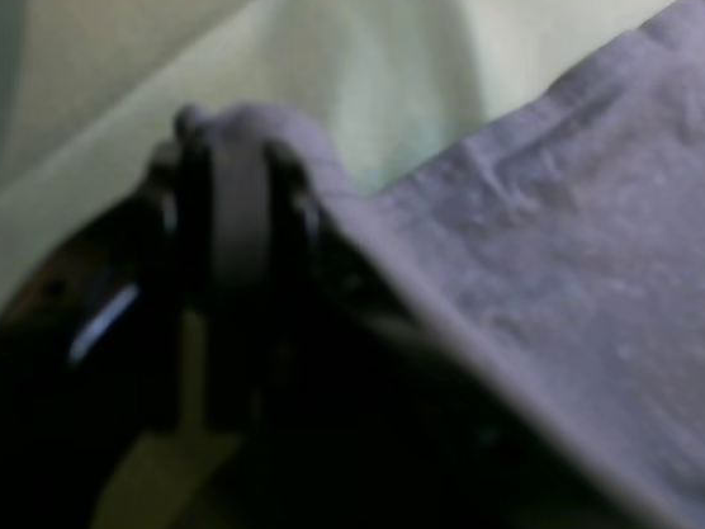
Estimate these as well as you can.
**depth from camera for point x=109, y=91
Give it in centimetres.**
The depth is 26.3 centimeters.

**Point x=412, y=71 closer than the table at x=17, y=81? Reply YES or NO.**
NO

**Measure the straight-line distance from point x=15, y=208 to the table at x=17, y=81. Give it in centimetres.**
Roughly 5.5 centimeters.

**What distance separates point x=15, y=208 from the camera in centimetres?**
Roughly 23.4 centimeters.

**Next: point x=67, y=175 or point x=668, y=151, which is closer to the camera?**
Point x=67, y=175, I think.

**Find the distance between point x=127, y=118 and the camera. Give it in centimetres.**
26.2 centimeters.

